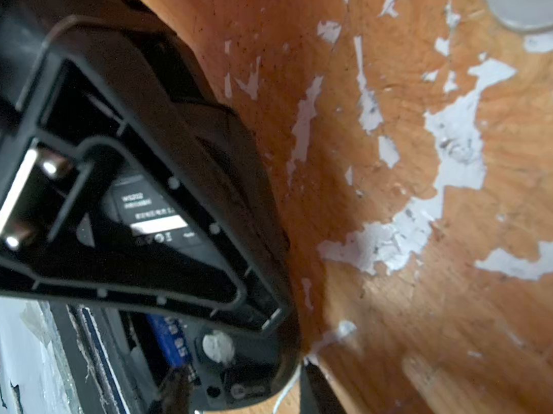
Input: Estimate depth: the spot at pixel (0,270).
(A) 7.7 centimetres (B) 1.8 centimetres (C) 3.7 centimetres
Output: A
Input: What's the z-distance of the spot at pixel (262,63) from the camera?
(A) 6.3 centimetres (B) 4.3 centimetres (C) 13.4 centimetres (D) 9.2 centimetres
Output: C
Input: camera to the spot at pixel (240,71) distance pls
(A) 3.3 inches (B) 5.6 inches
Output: B
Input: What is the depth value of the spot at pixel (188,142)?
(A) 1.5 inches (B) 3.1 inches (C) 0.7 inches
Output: B
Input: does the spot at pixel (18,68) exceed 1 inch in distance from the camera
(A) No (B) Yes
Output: B
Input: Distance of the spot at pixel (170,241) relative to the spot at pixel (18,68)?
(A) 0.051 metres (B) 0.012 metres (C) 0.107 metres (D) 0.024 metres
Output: A
